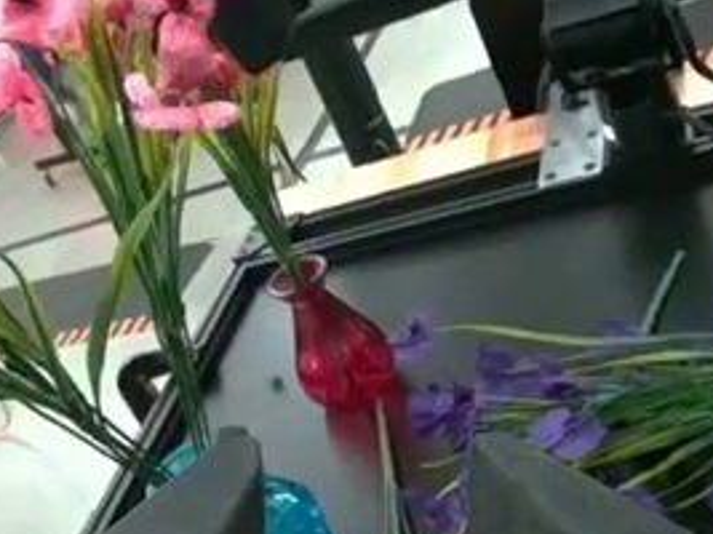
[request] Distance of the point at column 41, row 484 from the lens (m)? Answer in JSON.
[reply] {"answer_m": 2.277}
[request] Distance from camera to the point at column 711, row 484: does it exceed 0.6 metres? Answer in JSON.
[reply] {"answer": false}
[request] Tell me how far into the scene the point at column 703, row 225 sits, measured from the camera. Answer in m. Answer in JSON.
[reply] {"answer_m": 0.603}
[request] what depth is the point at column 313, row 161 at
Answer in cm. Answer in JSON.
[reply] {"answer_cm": 321.2}
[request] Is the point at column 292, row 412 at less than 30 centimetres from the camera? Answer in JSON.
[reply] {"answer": false}
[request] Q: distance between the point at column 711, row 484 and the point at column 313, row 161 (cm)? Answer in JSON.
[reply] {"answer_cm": 285.1}
